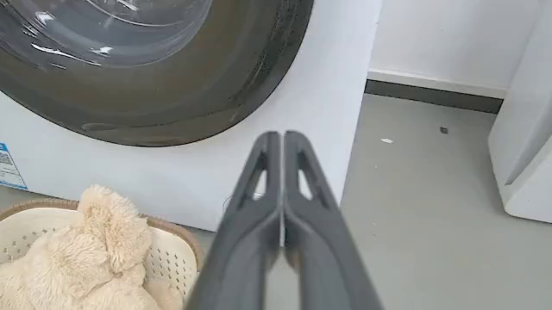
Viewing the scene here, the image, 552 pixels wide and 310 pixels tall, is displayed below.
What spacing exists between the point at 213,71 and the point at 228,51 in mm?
35

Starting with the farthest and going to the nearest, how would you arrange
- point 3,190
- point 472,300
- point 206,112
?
1. point 3,190
2. point 472,300
3. point 206,112

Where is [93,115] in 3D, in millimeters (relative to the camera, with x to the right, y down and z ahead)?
(-229, -50, 526)

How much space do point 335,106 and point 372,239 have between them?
1.119 ft

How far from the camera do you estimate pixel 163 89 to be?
481 mm

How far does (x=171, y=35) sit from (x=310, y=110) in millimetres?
186

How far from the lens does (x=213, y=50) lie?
433 millimetres

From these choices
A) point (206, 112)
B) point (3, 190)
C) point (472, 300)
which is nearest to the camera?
point (206, 112)

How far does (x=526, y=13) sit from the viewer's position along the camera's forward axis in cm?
82.9

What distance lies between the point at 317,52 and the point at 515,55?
2.188 feet

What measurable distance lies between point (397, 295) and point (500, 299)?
0.521 feet

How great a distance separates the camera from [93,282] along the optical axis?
50.9 cm

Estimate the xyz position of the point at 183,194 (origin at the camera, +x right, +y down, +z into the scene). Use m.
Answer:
(-0.140, 0.058, 0.646)

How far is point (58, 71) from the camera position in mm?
504

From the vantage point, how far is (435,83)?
979mm

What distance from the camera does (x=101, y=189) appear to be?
53.1cm

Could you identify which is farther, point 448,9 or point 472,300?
point 448,9

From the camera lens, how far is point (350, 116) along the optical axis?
483 millimetres

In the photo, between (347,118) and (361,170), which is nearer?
(347,118)

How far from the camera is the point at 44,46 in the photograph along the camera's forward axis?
0.506 meters

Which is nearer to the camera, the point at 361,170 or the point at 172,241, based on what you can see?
the point at 172,241

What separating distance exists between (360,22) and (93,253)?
0.409 m

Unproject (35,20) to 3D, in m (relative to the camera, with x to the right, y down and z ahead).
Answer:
(-0.299, -0.168, 0.508)
